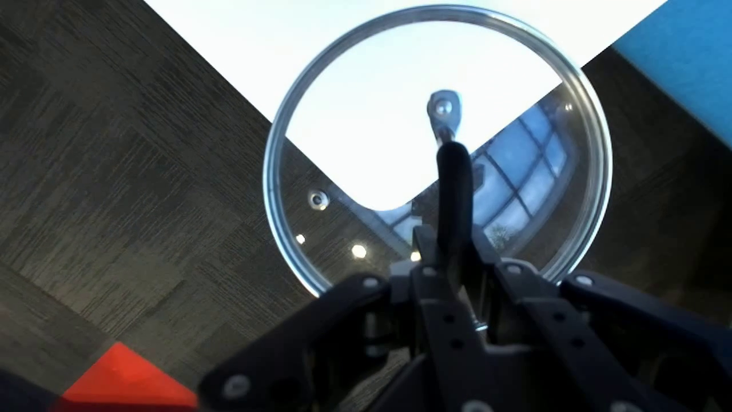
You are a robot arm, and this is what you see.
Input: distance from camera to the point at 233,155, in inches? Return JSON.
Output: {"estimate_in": 41.9}
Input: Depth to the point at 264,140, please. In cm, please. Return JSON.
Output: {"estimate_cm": 104.6}
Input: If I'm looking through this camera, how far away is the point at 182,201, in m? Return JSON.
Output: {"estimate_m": 1.123}
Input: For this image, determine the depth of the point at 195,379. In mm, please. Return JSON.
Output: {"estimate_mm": 1405}
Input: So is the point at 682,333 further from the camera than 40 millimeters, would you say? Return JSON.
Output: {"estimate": true}
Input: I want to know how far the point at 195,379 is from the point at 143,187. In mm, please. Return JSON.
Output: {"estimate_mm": 696}
